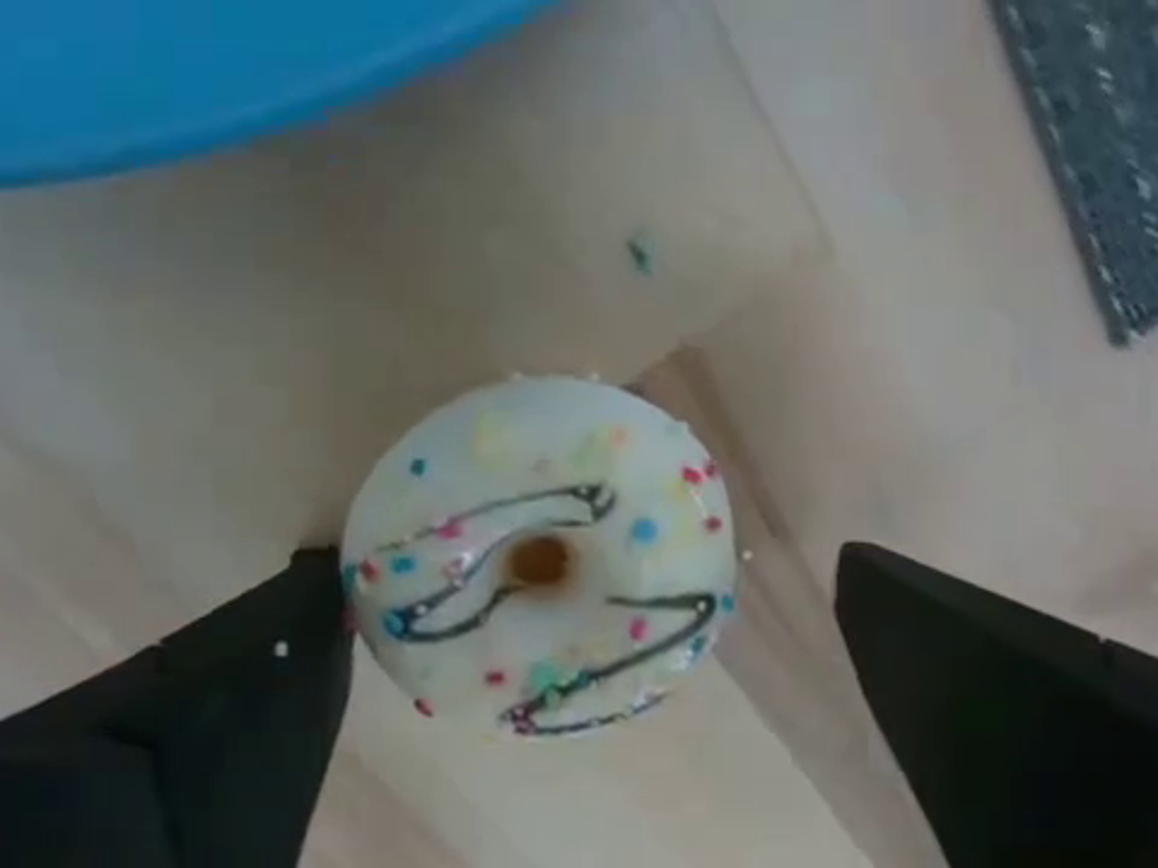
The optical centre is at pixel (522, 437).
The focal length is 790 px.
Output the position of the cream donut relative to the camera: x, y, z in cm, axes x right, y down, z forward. (0.2, 1.3, 9.7)
